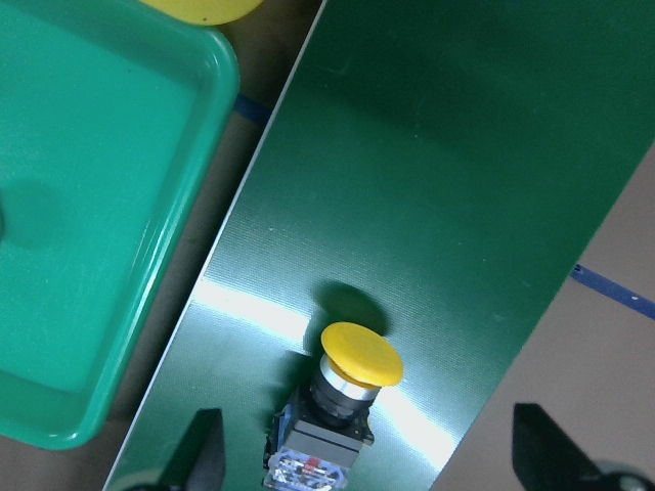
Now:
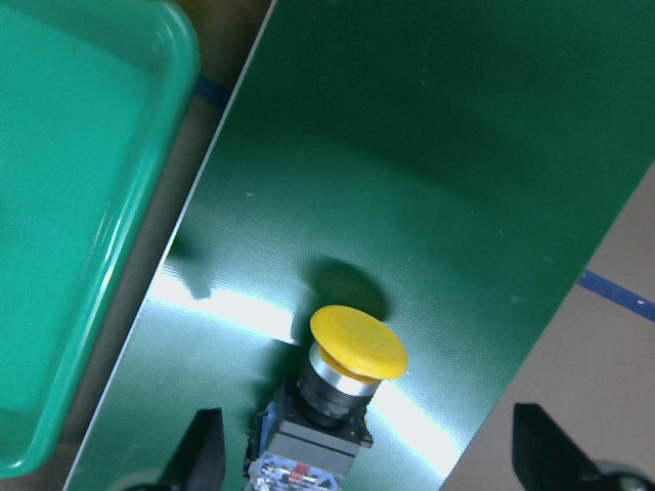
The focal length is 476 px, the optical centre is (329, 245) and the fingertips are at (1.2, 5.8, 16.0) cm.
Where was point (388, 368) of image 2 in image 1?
[387, 377]
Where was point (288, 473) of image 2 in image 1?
[301, 465]
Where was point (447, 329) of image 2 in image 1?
[439, 343]
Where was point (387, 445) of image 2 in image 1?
[388, 442]
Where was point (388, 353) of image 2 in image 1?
[386, 364]
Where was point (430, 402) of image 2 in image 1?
[427, 405]
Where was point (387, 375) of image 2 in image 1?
[386, 383]
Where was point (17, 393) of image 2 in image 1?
[70, 374]
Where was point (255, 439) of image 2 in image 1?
[273, 436]
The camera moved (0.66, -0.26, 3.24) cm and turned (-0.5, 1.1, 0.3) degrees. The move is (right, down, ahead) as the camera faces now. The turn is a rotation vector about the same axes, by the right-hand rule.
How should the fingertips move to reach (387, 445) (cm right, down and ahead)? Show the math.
Same point in image 1: (388, 442)
Lens distortion: small
Corrected for the turn = (388, 442) rotated by (0.5, -1.1, -0.3) degrees = (380, 436)
Disparity in y = 436 - 445 = -9 px, too small to triangulate
Depth by eye ≈ 20.5 cm
Right of the camera = (x - centre x) * depth / focal length = (387 - 329) * 20.5 / 476 = 2.5 cm
Down from the camera = (y - centre y) * depth / focal length = (445 - 245) * 20.5 / 476 = 8.6 cm
From the fingertips = (right, down, depth) - fingertips = (2.5, 8.6, 20.5) - (1.2, 5.8, 16.0) = (1.3, 2.8, 4.5) cm
Would the fingertips close on that exact spot? no
